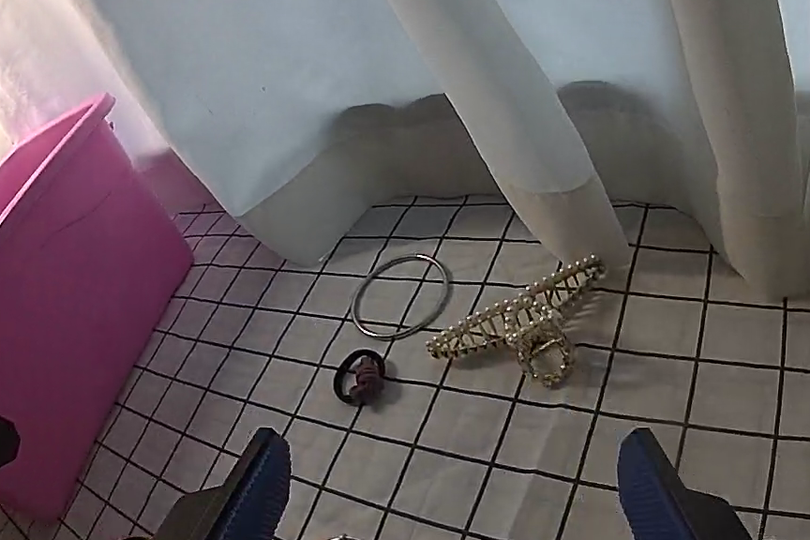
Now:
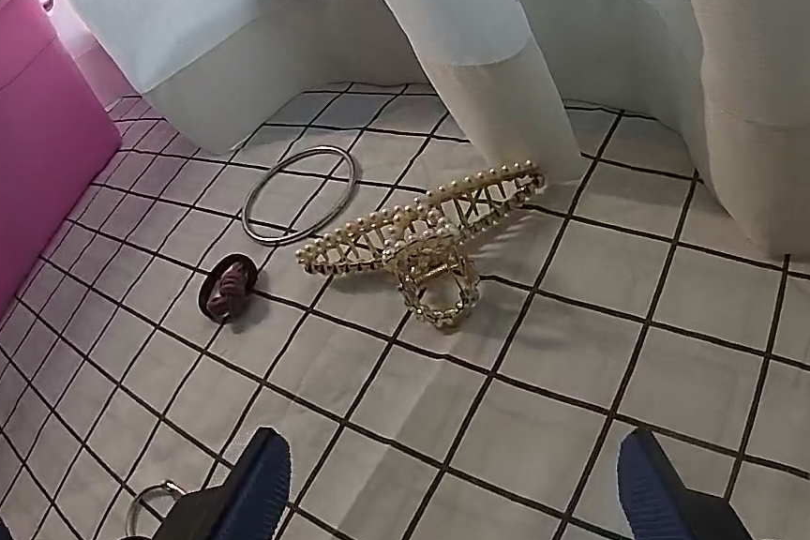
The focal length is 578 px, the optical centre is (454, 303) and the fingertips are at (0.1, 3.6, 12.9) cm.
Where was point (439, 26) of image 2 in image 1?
[523, 156]
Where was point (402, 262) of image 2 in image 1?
[526, 342]
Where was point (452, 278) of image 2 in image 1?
[557, 349]
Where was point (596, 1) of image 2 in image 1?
[624, 123]
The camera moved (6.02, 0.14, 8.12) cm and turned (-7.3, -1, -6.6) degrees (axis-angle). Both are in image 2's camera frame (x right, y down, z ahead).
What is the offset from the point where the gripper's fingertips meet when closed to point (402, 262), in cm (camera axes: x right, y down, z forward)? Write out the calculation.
Match in image 1: (526, 342)
Lens distortion: small
Corrected for the turn = (526, 342) rotated by (7.3, 1, 6.6) degrees = (535, 277)
Parallax in x = 535 - 402 = 133 px
Pixels from centre = 535 - 454 = 81 px
Depth = (focal length * move right - pixels from centre * move ahead) / parallax = (578 * 6.02 - 81 * 8.12) / 133 = (3479.56 - 657.72) / 133 = 2821.84 / 133 = 21.2 cm
Right of the camera = (x - centre x) * depth / focal length = (402 - 454) * 21.2 / 578 = -1.9 cm
Down from the camera = (y - centre y) * depth / focal length = (262 - 303) * 21.2 / 578 = -1.5 cm
From the fingertips = (right, down, depth) - fingertips = (-1.9, -1.5, 21.2) - (0.1, 3.6, 12.9) = (-2.0, -5.1, 8.3) cm
Would closing now pinch that exact spot? no
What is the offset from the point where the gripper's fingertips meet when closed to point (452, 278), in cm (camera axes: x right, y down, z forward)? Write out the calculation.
Match in image 1: (557, 349)
Lens distortion: small
Corrected for the turn = (557, 349) rotated by (7.3, 1, 6.6) degrees = (565, 288)
Parallax in x = 565 - 452 = 113 px
Pixels from centre = 565 - 454 = 111 px
Depth = (focal length * move right - pixels from centre * move ahead) / parallax = (578 * 6.02 - 111 * 8.12) / 113 = (3479.56 - 901.32) / 113 = 2578.24 / 113 = 22.8 cm
Right of the camera = (x - centre x) * depth / focal length = (452 - 454) * 22.8 / 578 = -0.1 cm
Down from the camera = (y - centre y) * depth / focal length = (278 - 303) * 22.8 / 578 = -1.0 cm
From the fingertips = (right, down, depth) - fingertips = (-0.1, -1.0, 22.8) - (0.1, 3.6, 12.9) = (-0.2, -4.6, 9.9) cm
Would closing now pinch that exact spot? no
